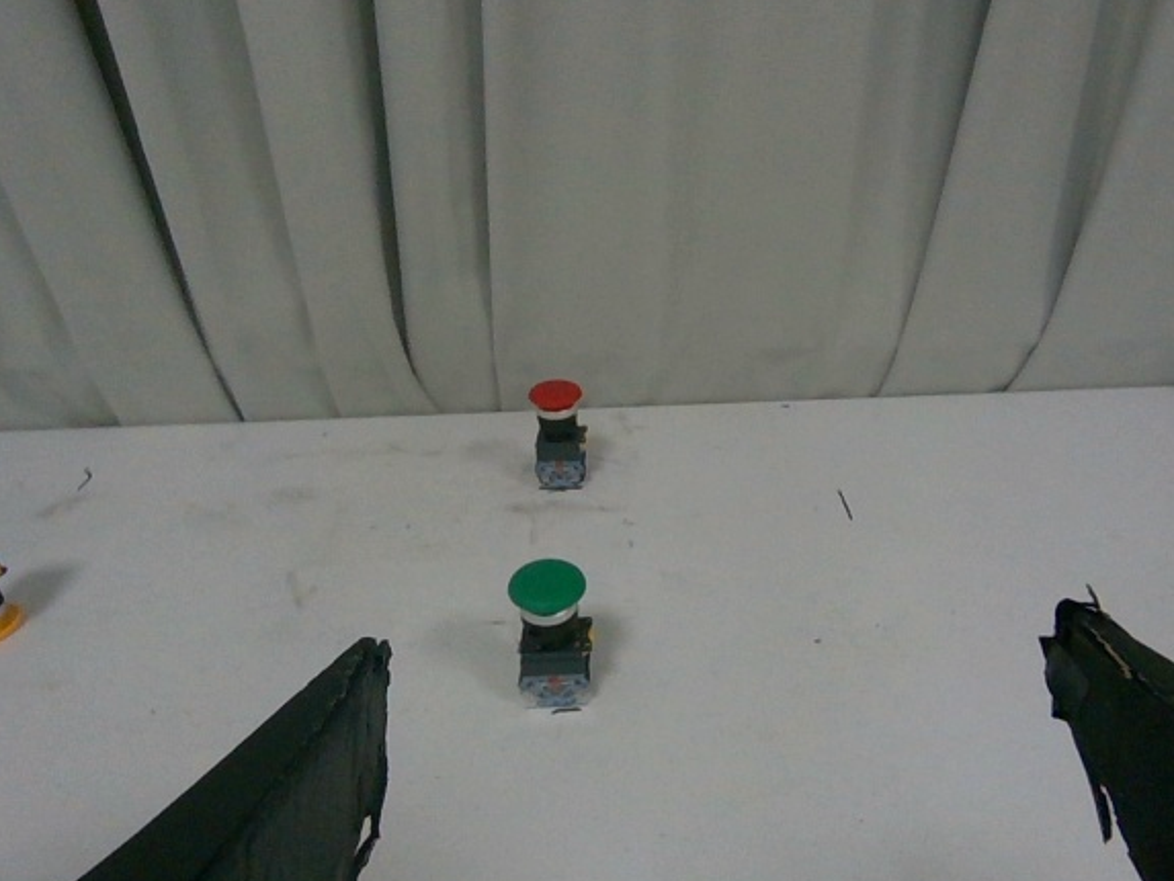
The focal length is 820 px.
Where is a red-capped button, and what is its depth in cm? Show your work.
Location: (550, 396)
Edges: (529, 395), (580, 395)
Size in pixels = 580 - 529 = 51 px
Actual size ~ 3.7 cm
Depth = focal length * actual size / size in pixels = 820 * 3.7 / 51 = 59.5 cm
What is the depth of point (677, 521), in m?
0.575
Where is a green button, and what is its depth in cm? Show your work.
Location: (546, 586)
Edges: (509, 588), (584, 588)
Size in pixels = 584 - 509 = 75 px
Actual size ~ 3.7 cm
Depth = focal length * actual size / size in pixels = 820 * 3.7 / 75 = 40.5 cm
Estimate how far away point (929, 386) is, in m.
0.718
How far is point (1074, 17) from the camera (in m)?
0.540
